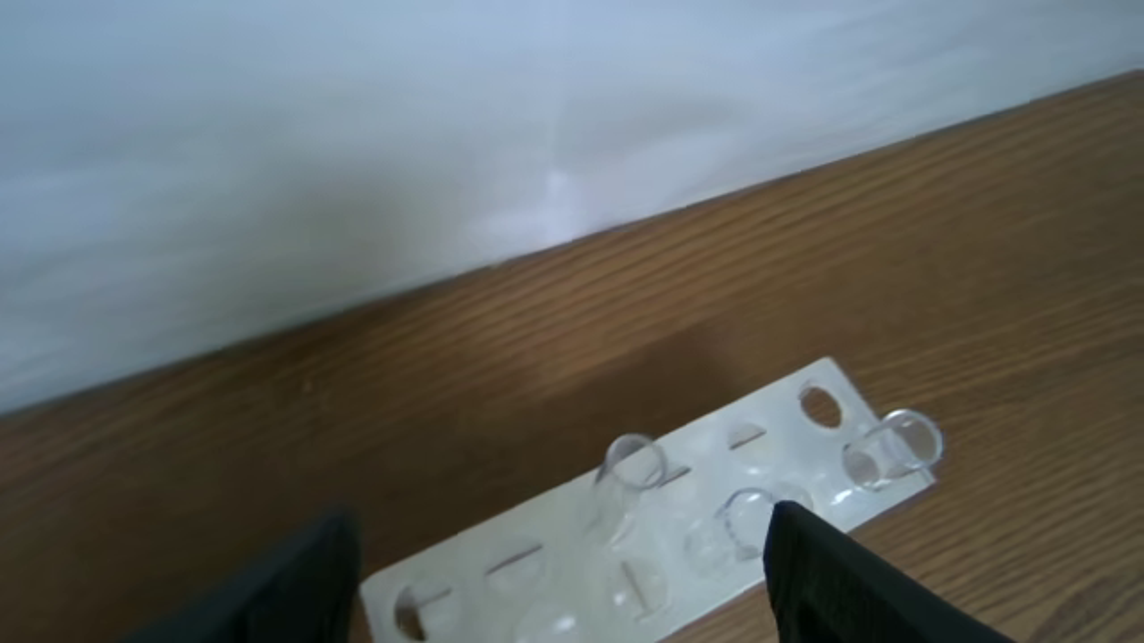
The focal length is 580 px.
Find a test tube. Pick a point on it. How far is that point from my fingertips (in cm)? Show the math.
Where the fingertips would meet: at (562, 536), depth ≈ 9.7 cm
Test tube: at (896, 449), depth ≈ 18.3 cm
Forward = object depth − fingertip depth = 18.3 − 9.7 = 8.6 cm
Right of the fingertips ≈ 10.7 cm
Down from the fingertips ≈ 0.4 cm
Distance = √(forward² + right² + down²) = √(8.6² + 10.7² + 0.4²) = 13.7 cm
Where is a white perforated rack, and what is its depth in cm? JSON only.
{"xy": [513, 579], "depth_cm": 17.2}
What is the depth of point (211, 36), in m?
0.181
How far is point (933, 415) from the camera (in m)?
0.299
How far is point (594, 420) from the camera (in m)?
0.292
